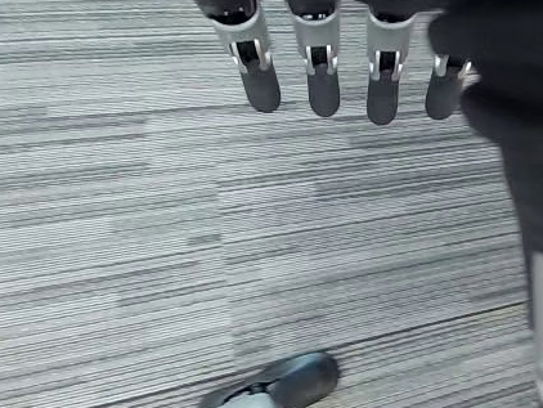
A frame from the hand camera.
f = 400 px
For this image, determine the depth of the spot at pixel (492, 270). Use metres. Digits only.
0.612
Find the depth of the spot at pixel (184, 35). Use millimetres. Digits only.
656
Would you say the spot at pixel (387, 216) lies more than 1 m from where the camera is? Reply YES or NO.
NO
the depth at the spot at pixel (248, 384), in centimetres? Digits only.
54.9
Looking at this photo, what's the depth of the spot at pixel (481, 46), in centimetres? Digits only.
5.4
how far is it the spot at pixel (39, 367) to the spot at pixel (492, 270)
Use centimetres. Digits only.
65.1
